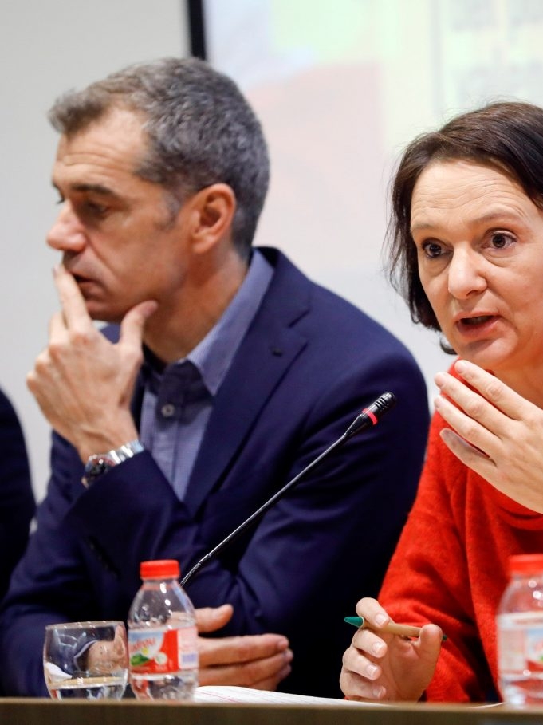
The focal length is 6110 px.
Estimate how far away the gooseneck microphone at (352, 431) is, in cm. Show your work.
Opposite edges: (183, 575), (394, 395)
Physical size across the view ≈ 23.6 cm
Apparent size = √((394 - 183)² + (575 - 395)²) = 277 px
Distance = focal length · physical size / apparent size = 6110 · 23.6 / 277 = 520.6 cm
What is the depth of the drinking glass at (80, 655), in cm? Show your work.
Opposite edges: (42, 658), (127, 658)
Physical size across the view ≈ 7.1 cm
Apparent size = 127 - 42 = 85 px
Distance = focal length · physical size / apparent size = 6110 · 7.1 / 85 = 510.4 cm
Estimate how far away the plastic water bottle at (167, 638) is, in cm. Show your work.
Opposite edges: (160, 560), (164, 700)
Physical size across the view ≈ 11.4 cm
Apparent size = √((164 - 160)² + (700 - 560)²) = 140 px
Distance = focal length · physical size / apparent size = 6110 · 11.4 / 140 = 497.5 cm
